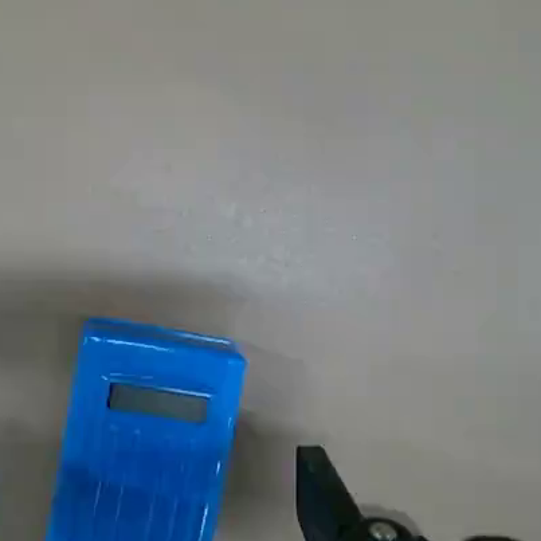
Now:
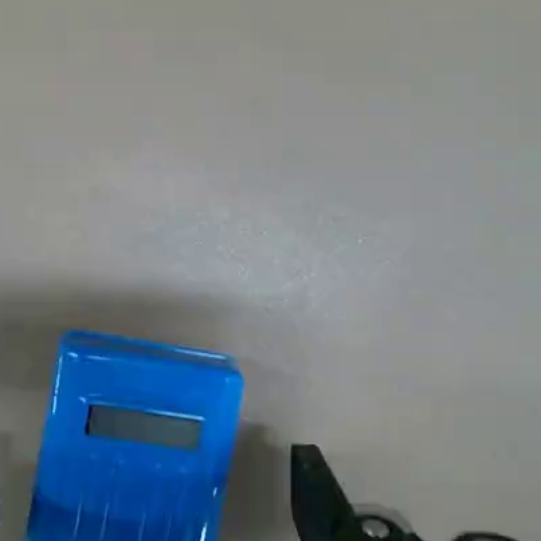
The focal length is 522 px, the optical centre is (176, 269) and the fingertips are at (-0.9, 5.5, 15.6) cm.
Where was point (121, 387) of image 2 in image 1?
[138, 367]
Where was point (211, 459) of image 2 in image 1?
[216, 433]
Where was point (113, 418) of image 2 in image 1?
[132, 394]
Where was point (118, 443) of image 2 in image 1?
[135, 417]
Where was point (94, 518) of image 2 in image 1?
[113, 486]
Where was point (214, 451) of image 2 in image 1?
[219, 427]
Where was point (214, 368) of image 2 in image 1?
[219, 352]
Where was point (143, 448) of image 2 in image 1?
[157, 421]
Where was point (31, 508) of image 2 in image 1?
[57, 478]
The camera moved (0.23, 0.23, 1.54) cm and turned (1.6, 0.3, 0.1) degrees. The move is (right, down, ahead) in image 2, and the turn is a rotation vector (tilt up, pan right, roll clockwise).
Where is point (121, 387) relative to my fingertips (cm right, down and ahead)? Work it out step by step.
In image 1: (138, 367)
Lens distortion: small
Without the rotation = (138, 367) rotated by (-1.6, -0.3, -0.1) degrees = (135, 382)
Disparity in x = 135 - 121 = 14 px
Pixels from centre = 135 - 176 = -41 px
Depth = (focal length * move right - pixels from centre * move ahead) / disparity = (522 * 0.23 - (-41) * 1.54) / 14 = (120.06 - (-63.14)) / 14 = 183.2 / 14 = 13.1 cm
Right of the camera = (x - centre x) * depth / focal length = (121 - 176) * 13.1 / 522 = -1.4 cm
Down from the camera = (y - centre y) * depth / focal length = (387 - 269) * 13.1 / 522 = 3.0 cm
From the fingertips = (right, down, depth) - fingertips = (-1.4, 3.0, 13.1) - (-0.9, 5.5, 15.6) = (-0.5, -2.5, -2.5) cm
Between the fingers? no
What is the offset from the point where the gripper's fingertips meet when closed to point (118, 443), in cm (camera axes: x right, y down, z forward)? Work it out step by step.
In image 1: (135, 417)
Lens distortion: small
Without the rotation = (135, 417) rotated by (-1.6, -0.3, -0.1) degrees = (132, 433)
Disparity in x = 132 - 118 = 14 px
Pixels from centre = 132 - 176 = -44 px
Depth = (focal length * move right - pixels from centre * move ahead) / disparity = (522 * 0.23 - (-44) * 1.54) / 14 = (120.06 - (-67.76)) / 14 = 187.82 / 14 = 13.4 cm
Right of the camera = (x - centre x) * depth / focal length = (118 - 176) * 13.4 / 522 = -1.5 cm
Down from the camera = (y - centre y) * depth / focal length = (443 - 269) * 13.4 / 522 = 4.5 cm
From the fingertips = (right, down, depth) - fingertips = (-1.5, 4.5, 13.4) - (-0.9, 5.5, 15.6) = (-0.6, -1.0, -2.2) cm
Between the fingers? maybe
